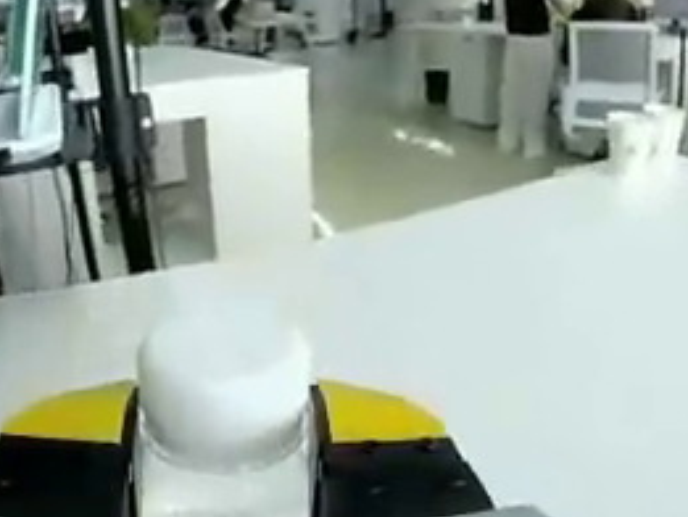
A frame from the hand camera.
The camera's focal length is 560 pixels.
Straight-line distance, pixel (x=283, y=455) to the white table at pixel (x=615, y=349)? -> approx. 357 mm
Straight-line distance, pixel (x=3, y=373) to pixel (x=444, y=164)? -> approx. 3223 mm
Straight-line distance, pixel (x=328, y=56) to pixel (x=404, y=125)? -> approx. 1186 mm
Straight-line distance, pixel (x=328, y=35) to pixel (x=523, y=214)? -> approx. 4713 mm
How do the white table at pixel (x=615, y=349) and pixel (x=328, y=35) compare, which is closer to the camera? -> the white table at pixel (x=615, y=349)
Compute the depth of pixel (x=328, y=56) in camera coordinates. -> approx. 4903 mm
